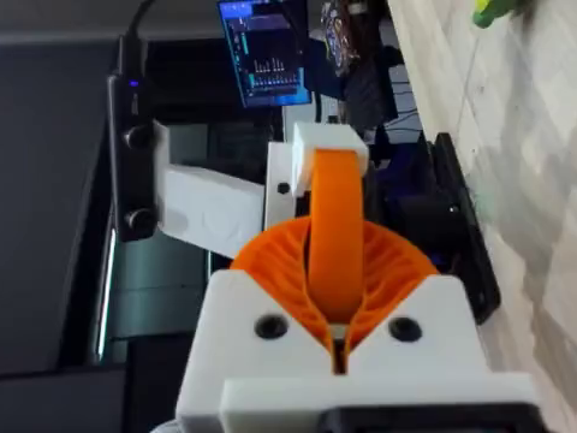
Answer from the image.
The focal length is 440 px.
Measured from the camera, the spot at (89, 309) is 271.8 cm away.
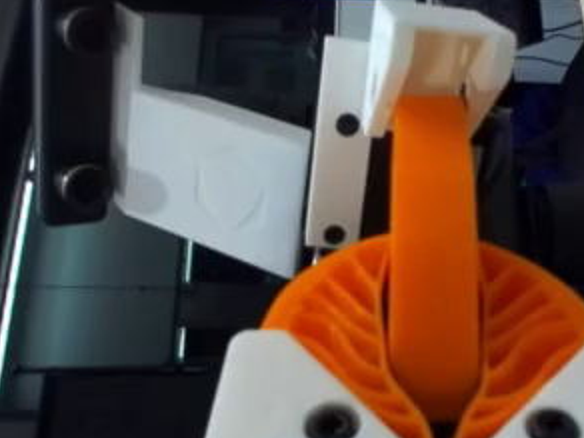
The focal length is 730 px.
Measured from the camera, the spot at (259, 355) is 14.0 cm away.
